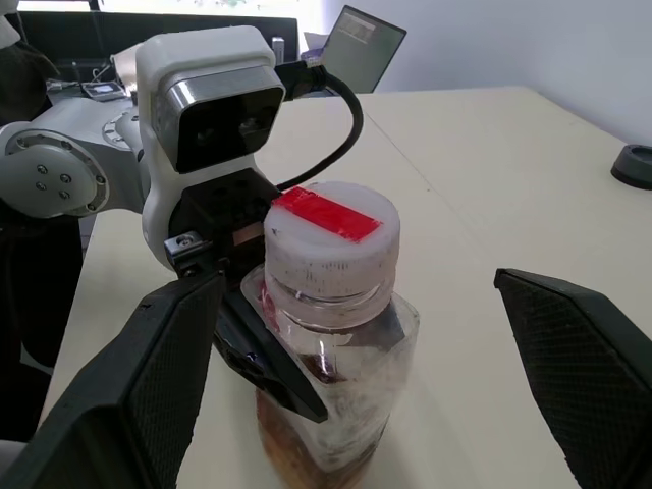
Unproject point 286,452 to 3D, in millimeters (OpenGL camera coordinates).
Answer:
(-18, -104, -200)

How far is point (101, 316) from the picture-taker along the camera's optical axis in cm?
32.0

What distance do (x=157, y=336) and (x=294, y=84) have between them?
0.14 meters

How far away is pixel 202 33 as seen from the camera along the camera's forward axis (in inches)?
5.40

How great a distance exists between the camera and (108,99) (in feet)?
0.85

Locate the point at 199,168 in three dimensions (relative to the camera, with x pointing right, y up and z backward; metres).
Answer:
(-0.051, 0.032, -0.165)

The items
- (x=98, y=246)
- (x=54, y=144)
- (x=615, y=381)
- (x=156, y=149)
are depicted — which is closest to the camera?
(x=615, y=381)

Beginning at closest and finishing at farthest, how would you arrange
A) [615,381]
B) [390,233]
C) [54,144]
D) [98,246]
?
[615,381] < [390,233] < [54,144] < [98,246]

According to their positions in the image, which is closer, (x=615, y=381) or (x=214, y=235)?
(x=615, y=381)

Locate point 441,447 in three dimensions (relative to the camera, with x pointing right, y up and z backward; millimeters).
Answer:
(75, -128, -254)

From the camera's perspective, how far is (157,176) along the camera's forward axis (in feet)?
0.55

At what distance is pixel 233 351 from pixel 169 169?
0.261 ft

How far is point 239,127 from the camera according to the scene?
0.15 meters

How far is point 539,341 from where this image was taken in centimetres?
8.4

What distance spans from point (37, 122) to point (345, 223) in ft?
0.67

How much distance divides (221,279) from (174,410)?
0.04 m

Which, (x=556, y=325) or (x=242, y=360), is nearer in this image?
(x=556, y=325)

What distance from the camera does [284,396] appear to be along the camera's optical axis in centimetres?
12.9

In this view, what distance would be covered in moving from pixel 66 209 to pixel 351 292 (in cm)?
21.3

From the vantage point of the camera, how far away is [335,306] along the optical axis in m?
0.12

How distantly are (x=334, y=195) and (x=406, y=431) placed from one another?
198 millimetres

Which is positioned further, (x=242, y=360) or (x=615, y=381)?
(x=242, y=360)

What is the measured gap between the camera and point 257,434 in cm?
25.3
